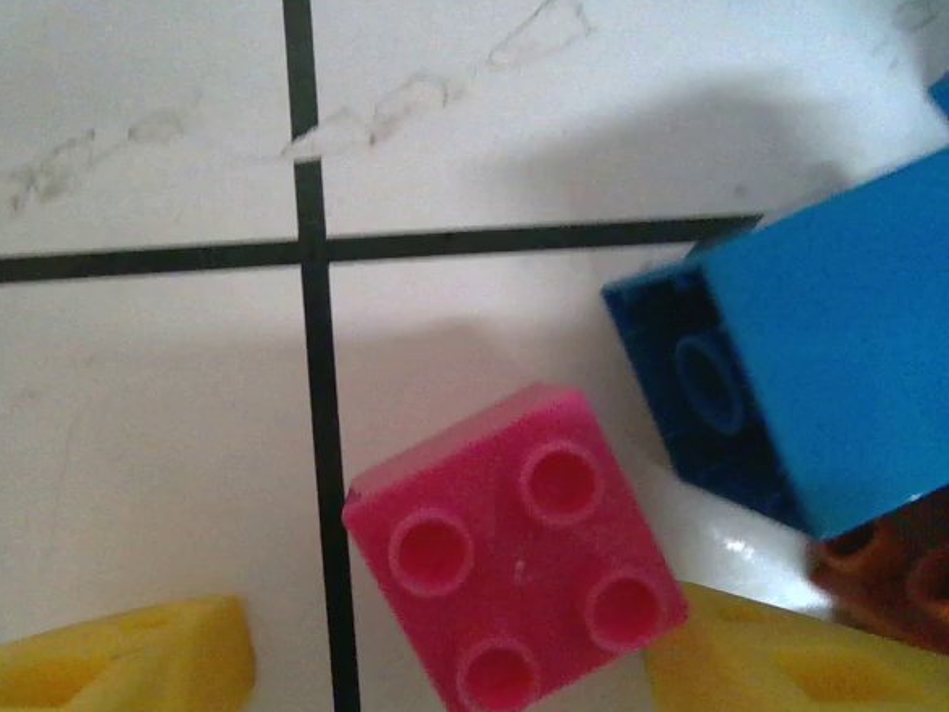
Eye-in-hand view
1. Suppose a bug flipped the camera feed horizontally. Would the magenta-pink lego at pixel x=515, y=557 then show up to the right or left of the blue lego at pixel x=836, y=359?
Right
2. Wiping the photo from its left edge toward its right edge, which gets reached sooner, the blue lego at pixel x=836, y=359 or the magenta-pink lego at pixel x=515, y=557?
The magenta-pink lego
